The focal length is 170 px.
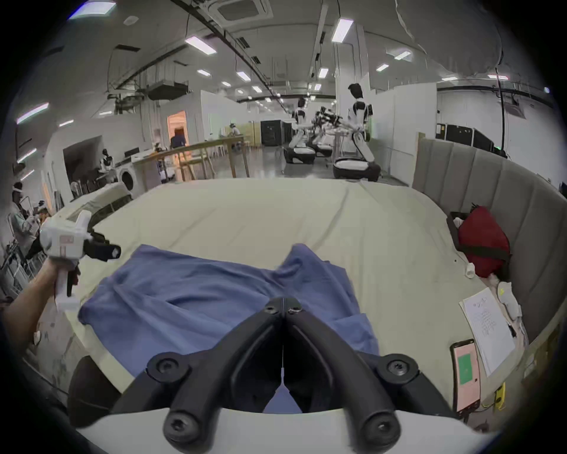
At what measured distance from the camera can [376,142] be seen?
9.602 feet

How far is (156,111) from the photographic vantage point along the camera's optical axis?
4719 millimetres

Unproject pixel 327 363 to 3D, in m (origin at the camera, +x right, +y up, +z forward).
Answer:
(0.021, -0.065, 0.061)

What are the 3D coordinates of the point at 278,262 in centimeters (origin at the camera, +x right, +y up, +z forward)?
(-1.3, -8.1, 38.6)

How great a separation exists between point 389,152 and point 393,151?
157mm

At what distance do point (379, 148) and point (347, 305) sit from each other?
366.4cm

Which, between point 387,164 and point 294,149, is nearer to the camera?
point 387,164

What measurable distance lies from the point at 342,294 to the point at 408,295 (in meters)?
0.157

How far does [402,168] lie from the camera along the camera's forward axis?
90.40 inches

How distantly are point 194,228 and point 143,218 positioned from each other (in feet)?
1.275

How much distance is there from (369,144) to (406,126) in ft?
4.329

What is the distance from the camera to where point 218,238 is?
47.7 centimetres

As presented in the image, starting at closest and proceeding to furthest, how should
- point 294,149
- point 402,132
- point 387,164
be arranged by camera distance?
point 402,132
point 387,164
point 294,149

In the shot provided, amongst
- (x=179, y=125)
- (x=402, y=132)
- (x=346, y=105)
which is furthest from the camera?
(x=179, y=125)

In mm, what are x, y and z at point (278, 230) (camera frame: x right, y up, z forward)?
(-14, -9, 508)

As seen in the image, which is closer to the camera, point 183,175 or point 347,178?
point 347,178

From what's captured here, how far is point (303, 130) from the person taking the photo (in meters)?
3.280

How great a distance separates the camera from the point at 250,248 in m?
0.433

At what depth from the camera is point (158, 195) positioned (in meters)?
0.933

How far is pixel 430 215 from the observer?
1.781 ft

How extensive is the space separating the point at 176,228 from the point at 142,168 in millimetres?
2413

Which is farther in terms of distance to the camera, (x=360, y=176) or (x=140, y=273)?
(x=360, y=176)

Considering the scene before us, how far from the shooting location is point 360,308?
26.6cm
